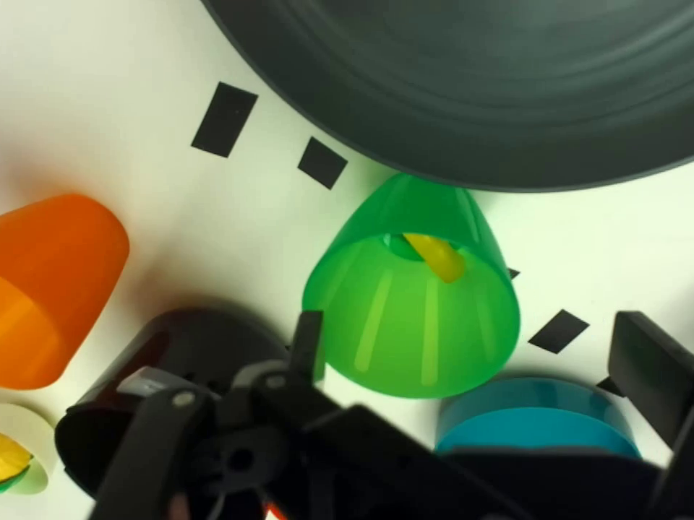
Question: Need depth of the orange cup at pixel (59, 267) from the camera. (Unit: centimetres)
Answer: Close to 24.0 centimetres.

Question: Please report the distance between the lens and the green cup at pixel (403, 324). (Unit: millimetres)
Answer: Maybe 239 millimetres.

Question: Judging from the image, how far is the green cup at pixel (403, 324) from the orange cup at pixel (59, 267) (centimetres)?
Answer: About 15.5 centimetres, straight-line.

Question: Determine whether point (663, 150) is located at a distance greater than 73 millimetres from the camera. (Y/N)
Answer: Y

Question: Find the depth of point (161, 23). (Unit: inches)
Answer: That's 9.0 inches.

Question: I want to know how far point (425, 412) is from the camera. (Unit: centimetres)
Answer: The depth is 33.2 centimetres.

